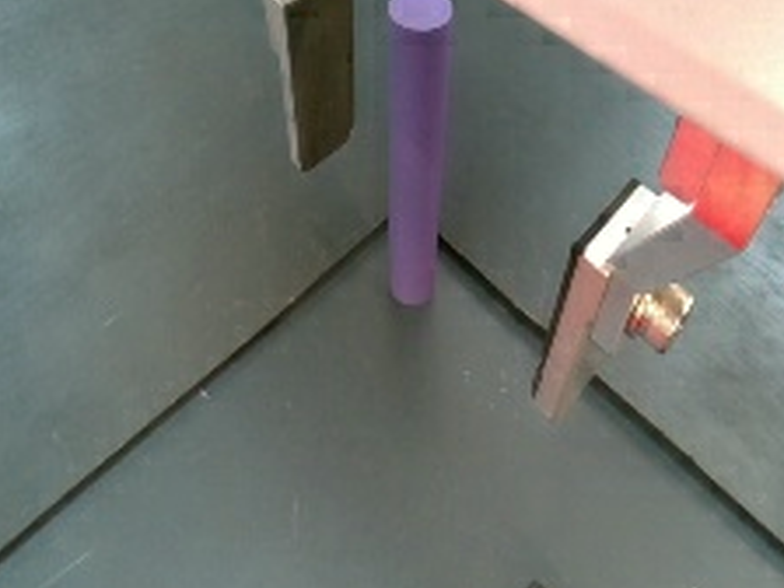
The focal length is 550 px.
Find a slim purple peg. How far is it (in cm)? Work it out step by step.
Pixel: (418, 145)
Edges: (390, 146), (442, 146)
Apparent span = 442 − 390 = 52 px
Physical span ≈ 2.9 cm
Distance from the camera = focal length × physical span ÷ apparent span = 550 × 2.9 ÷ 52 = 30.7 cm
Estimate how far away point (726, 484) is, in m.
0.301
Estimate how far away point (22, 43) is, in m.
0.286
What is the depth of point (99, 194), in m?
0.307
